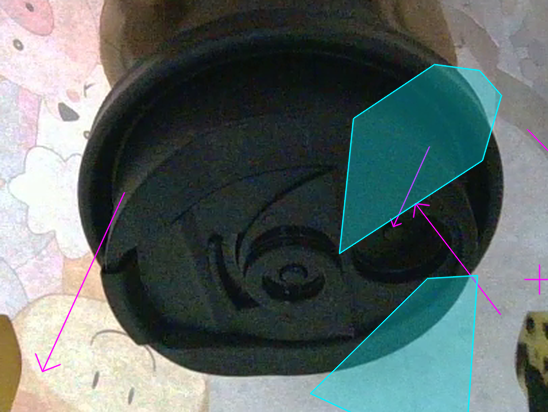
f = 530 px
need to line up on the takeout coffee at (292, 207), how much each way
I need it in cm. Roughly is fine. right 0 centimeters, up 2 centimeters
